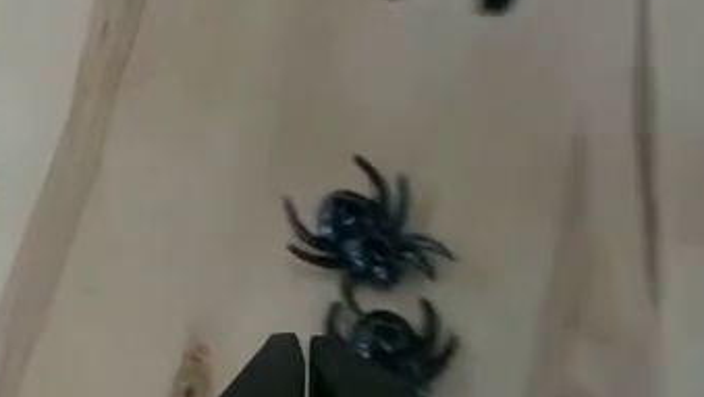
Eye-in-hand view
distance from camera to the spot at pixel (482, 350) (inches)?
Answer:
Approximately 5.0 in.
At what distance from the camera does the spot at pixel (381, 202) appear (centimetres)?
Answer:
14.2 cm, roughly.
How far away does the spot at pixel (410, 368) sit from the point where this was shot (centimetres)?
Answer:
Depth: 12.5 cm.
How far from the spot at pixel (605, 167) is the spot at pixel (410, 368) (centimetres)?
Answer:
Looks like 5.8 cm.
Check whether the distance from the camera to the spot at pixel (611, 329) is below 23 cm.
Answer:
yes
